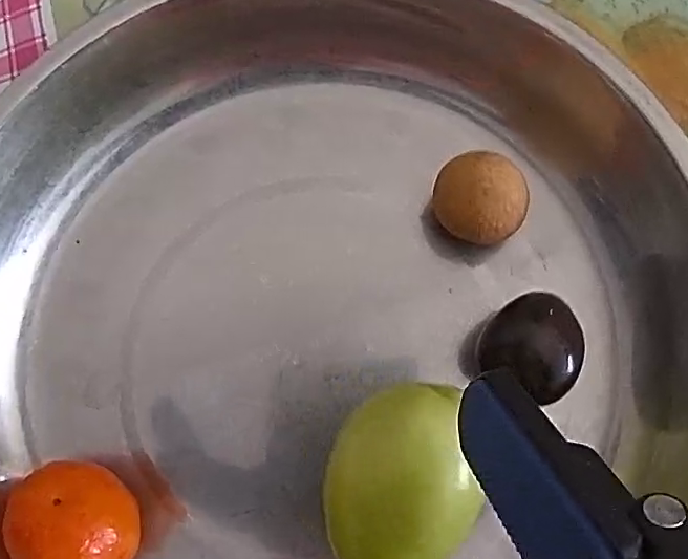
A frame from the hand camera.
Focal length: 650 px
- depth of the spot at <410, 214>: 0.191 m
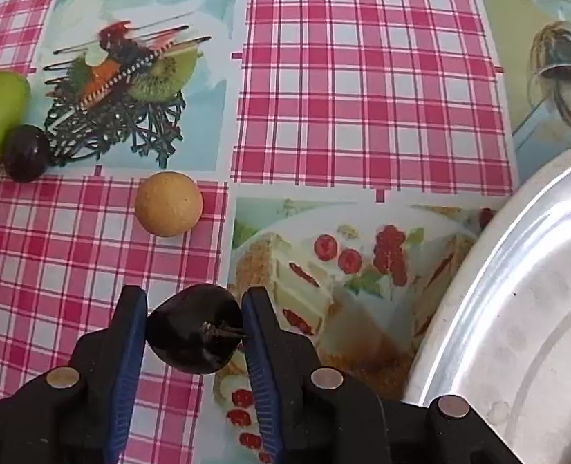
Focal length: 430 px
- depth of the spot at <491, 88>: 0.178 m
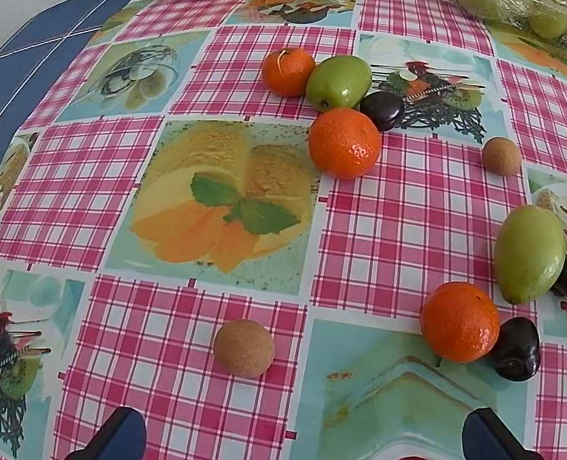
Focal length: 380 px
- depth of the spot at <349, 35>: 0.293 m
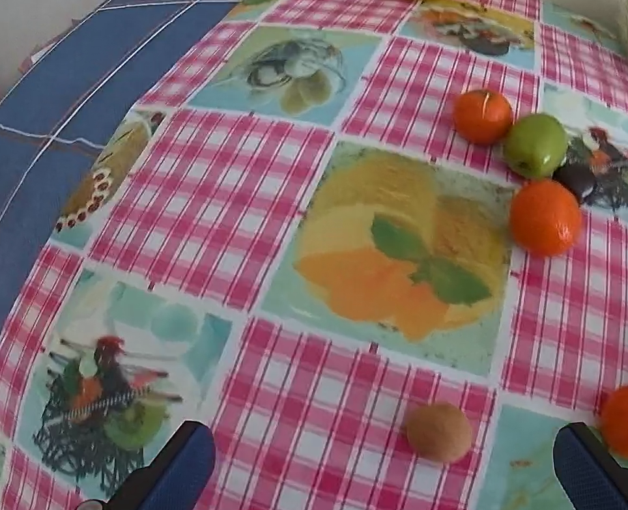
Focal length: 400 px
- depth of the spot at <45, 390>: 0.186 m
